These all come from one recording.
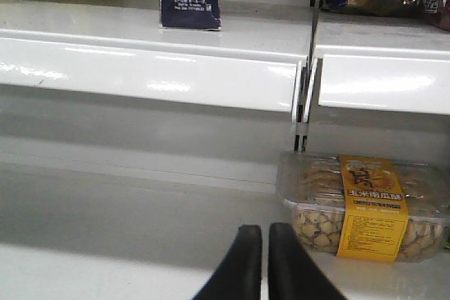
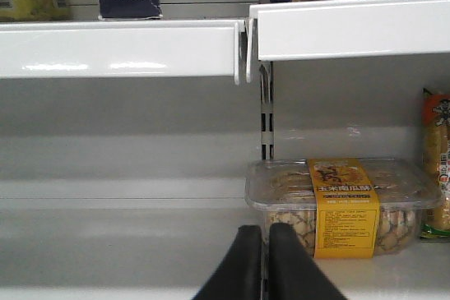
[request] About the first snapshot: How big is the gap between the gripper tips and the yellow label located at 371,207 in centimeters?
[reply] 38 cm
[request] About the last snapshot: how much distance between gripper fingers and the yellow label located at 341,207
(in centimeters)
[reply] 37 cm
